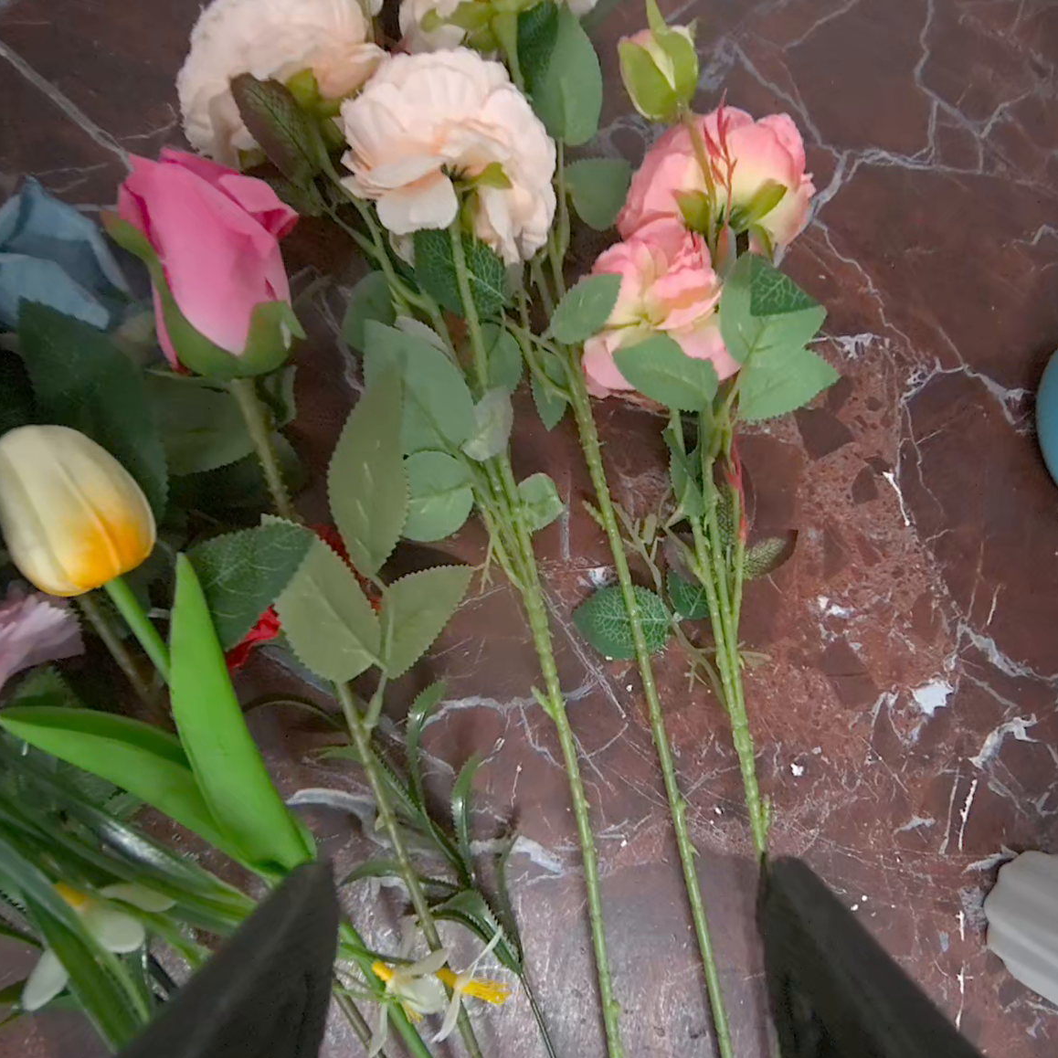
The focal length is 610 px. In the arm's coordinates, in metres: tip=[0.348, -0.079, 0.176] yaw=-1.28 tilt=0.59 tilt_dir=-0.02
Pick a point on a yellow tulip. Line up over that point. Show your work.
Yellow tulip: at (68, 500)
Where the gripper would land: (468, 712)
Gap right in the image ~ -0.112 m
Gap up in the image ~ 0.068 m
Image right, in the arm's axes = (cos(yaw), sin(yaw)) = (cos(-1.28), sin(-1.28)) = (0.287, -0.958)
Image up, in the arm's axes = (-sin(yaw), cos(yaw)) = (0.958, 0.287)
Move = gap right * image right + gap up * image up = -0.112 * (0.287, -0.958) + 0.068 * (0.958, 0.287) = (0.033, 0.127) m
Goal = tip + move = (0.348, -0.079) + (0.033, 0.127) = (0.381, 0.048) m
Length of the move = sqrt(0.033**2 + 0.127**2) = 0.131 m
Lined up before moving (within 0.02 m)? 0.131 >= 0.02, so no
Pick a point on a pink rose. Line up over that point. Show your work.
Pink rose: at (214, 222)
Where the gripper would land: (468, 712)
Gap right in the image ~ -0.077 m
Gap up in the image ~ 0.141 m
Image right, in the arm's axes = (cos(yaw), sin(yaw)) = (cos(-1.28), sin(-1.28)) = (0.287, -0.958)
Image up, in the arm's axes = (-sin(yaw), cos(yaw)) = (0.958, 0.287)
Move = gap right * image right + gap up * image up = -0.077 * (0.287, -0.958) + 0.141 * (0.958, 0.287) = (0.113, 0.114) m
Goal = tip + move = (0.348, -0.079) + (0.113, 0.114) = (0.461, 0.035) m
Length of the move = sqrt(0.113**2 + 0.114**2) = 0.161 m
Lined up before moving (within 0.02 m)? 0.161 >= 0.02, so no
